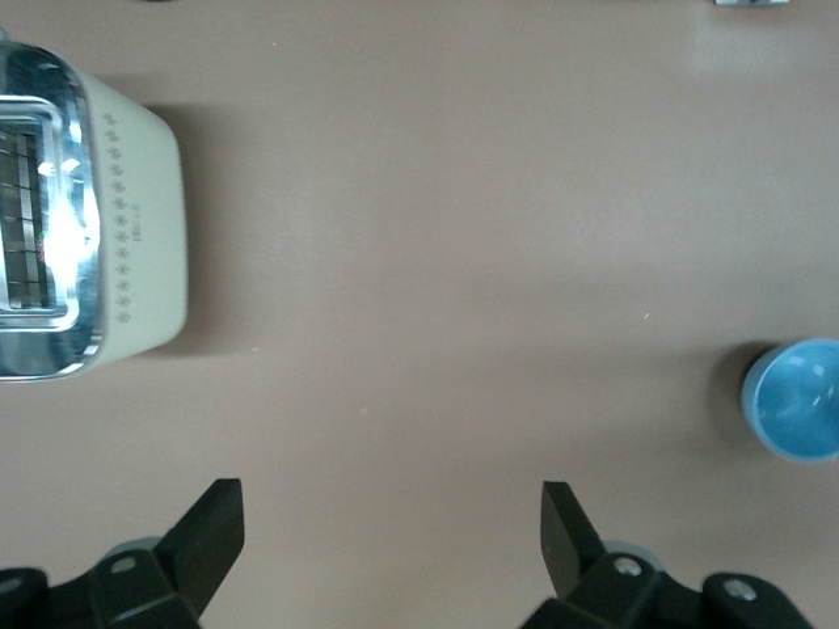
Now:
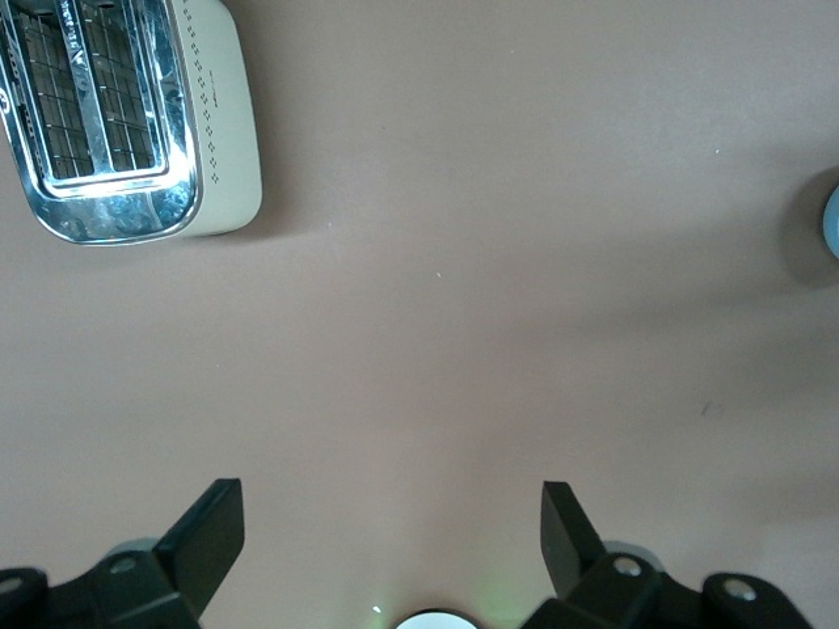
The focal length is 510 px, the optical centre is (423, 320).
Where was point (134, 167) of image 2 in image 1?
[33, 301]
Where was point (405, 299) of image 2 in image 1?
[328, 431]
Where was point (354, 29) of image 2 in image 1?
[300, 161]
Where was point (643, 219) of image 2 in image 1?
[573, 373]
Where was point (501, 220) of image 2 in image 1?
[433, 361]
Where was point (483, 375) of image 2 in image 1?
[402, 515]
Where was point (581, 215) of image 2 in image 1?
[513, 363]
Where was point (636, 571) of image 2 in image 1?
on the gripper
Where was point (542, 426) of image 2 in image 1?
[459, 572]
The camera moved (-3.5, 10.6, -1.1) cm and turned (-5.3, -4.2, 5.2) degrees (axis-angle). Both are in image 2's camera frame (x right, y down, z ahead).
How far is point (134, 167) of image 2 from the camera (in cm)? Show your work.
Match in image 1: (33, 301)
Lens distortion: small
Corrected for the turn = (33, 301) rotated by (5.3, 4.2, -5.2) degrees = (85, 288)
Disparity in y = 288 − 167 = 121 px
Pixels from centre = 288 − 320 = -32 px
Depth = (focal length × move down − pixels from centre × move ahead) ÷ disparity = (510 × 10.6 − (-32) × (-1.1)) ÷ 121 = (5406 − 35.2) ÷ 121 = 5370.8 ÷ 121 = 44.4 cm
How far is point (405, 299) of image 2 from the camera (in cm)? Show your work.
Match in image 1: (328, 431)
Lens distortion: small
Corrected for the turn = (328, 431) rotated by (5.3, 4.2, -5.2) degrees = (375, 388)
Disparity in y = 388 − 299 = 89 px
Pixels from centre = 388 − 320 = 68 px
Depth = (focal length × move down − pixels from centre × move ahead) ÷ disparity = (510 × 10.6 − 68 × (-1.1)) ÷ 89 = (5406 − (-74.8)) ÷ 89 = 5480.8 ÷ 89 = 61.6 cm
